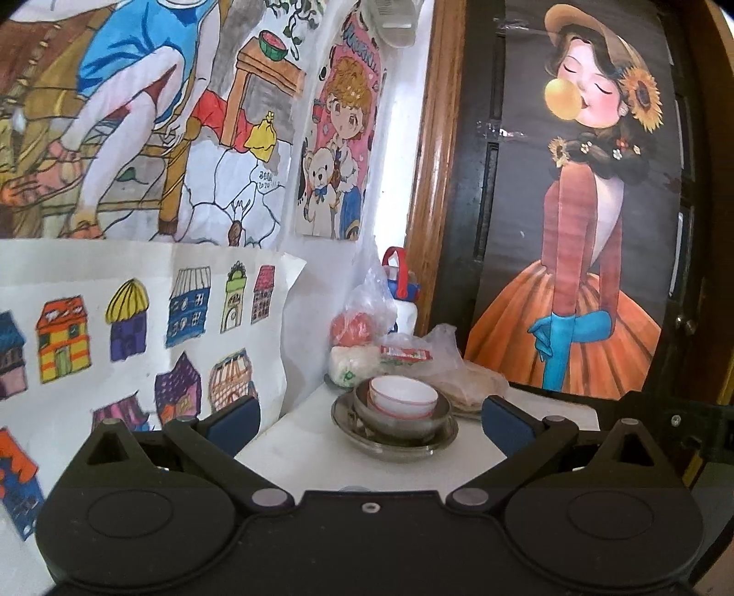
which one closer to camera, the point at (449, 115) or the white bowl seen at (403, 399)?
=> The nearer one is the white bowl seen at (403, 399).
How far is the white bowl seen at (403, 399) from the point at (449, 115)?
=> Around 58.1 centimeters.
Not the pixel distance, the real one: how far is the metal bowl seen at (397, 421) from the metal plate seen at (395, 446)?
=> Just about 3.0 centimeters.
